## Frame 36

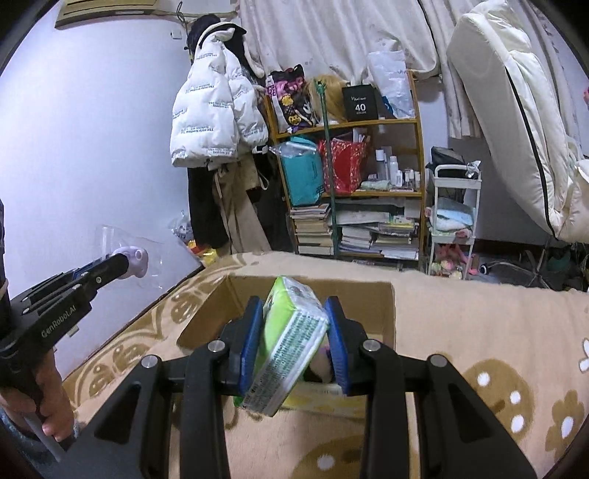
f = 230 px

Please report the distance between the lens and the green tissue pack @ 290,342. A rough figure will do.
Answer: 9 centimetres
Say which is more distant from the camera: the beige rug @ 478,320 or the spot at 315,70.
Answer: the spot at 315,70
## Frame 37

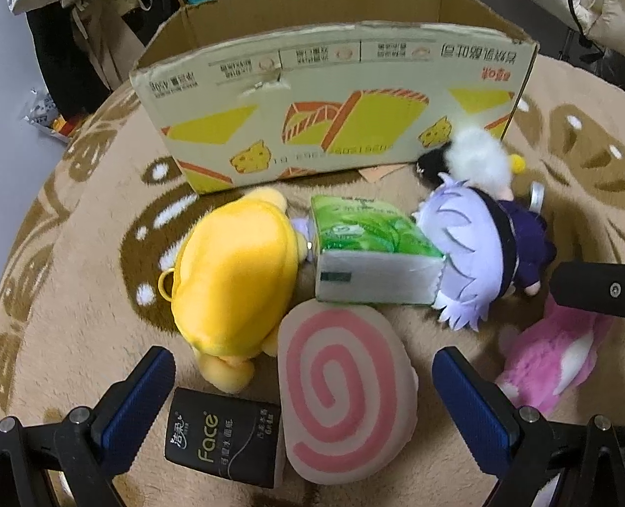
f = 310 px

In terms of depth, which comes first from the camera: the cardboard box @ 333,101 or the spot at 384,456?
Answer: the spot at 384,456
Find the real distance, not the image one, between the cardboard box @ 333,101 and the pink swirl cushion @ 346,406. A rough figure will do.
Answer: 15 centimetres
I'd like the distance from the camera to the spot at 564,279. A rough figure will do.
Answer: 9 centimetres
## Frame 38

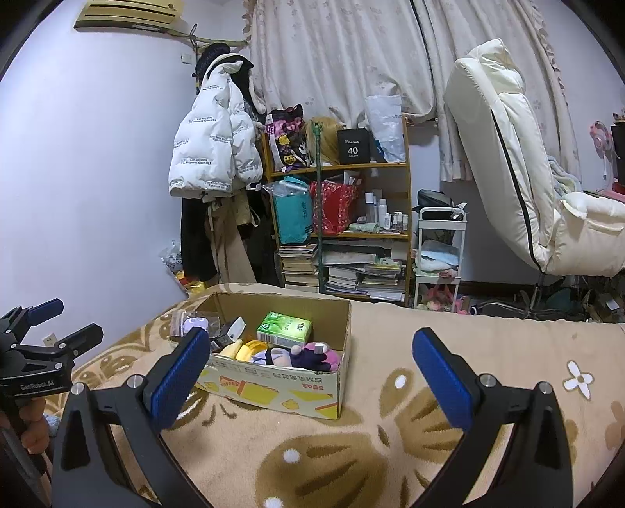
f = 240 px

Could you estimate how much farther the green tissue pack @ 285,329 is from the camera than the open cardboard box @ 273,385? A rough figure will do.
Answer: 9 centimetres
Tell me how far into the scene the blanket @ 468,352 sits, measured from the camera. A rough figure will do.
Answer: 34 centimetres
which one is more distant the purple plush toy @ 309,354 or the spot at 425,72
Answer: the spot at 425,72
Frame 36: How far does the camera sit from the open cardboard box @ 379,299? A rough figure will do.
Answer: 28 centimetres
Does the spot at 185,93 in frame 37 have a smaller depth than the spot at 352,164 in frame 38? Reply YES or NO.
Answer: YES
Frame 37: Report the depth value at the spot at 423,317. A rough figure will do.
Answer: 17 centimetres
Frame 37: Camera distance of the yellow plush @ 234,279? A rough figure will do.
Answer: 14 centimetres
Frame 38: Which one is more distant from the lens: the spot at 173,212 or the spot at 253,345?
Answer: the spot at 173,212
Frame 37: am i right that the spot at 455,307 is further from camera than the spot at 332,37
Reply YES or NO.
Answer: YES
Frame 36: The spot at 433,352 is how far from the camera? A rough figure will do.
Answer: 26 centimetres
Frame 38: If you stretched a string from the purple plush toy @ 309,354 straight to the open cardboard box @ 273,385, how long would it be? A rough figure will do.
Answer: 6 centimetres
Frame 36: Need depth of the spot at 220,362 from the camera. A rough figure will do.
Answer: 7 centimetres
